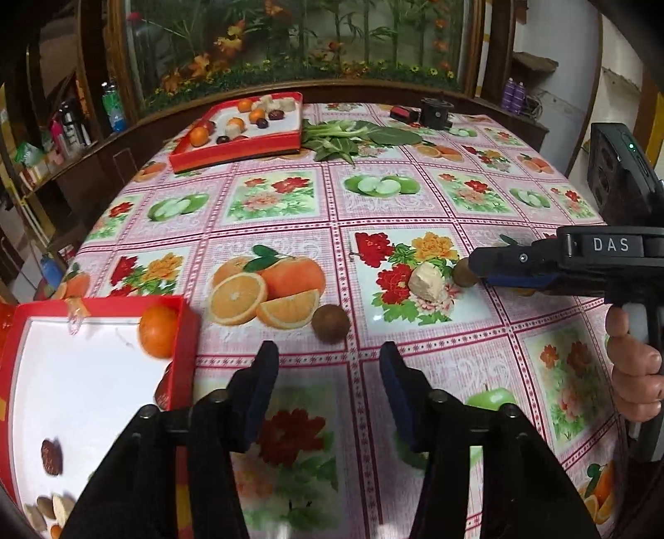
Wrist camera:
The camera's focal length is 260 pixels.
Width of the brown round fruit near (x=331, y=324) please.
22mm.

Could you estimate how far the pale chunk near (x=428, y=281) is from the camera?
160mm.

If you stretched a string from the brown round fruit near (x=331, y=324) straight to the pale chunk near (x=428, y=281), how long would it be?
70mm.

